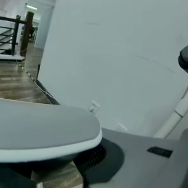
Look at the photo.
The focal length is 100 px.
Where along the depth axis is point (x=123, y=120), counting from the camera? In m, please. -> About 0.742 metres.
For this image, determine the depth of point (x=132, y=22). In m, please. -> 0.585 metres from the camera.
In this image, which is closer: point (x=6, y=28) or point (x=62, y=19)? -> Point (x=62, y=19) is nearer.
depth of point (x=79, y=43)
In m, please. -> About 0.820 metres from the camera.
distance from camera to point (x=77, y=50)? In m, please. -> Estimated at 0.839 metres.
